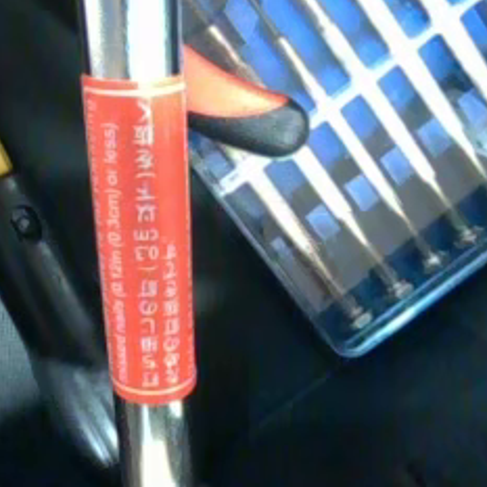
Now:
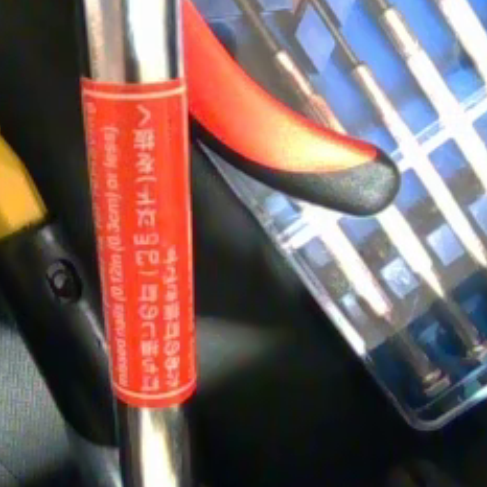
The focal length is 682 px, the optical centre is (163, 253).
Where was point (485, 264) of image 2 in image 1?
[399, 211]
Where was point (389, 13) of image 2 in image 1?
out of view
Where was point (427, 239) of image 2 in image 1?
[344, 186]
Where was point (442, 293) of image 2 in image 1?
[361, 237]
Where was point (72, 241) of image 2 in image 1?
[32, 188]
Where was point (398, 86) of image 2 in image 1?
[314, 55]
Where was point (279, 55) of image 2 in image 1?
[210, 28]
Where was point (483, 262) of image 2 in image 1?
[397, 209]
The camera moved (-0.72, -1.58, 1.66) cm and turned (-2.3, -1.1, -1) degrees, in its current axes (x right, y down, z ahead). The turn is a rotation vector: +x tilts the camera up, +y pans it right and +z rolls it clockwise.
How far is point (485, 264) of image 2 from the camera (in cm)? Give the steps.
Match in image 1: (399, 211)
Lens distortion: small
Without the rotation = (399, 211) rotated by (2.3, 1.1, 1) degrees = (415, 187)
Disparity in y = 187 − 264 = -77 px
Pixels from centre = 187 − 253 = -66 px
Depth = (focal length × move down − pixels from centre × move ahead) ÷ disparity = (682 × (-1.58) − (-66) × 1.66) ÷ (-77) = (-1077.56 − (-109.56)) ÷ (-77) = -968 ÷ (-77) = 12.6 cm
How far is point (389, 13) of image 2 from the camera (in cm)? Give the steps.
Match in image 1: out of view, so can't triangulate
Depth by eye ≈ 11.7 cm
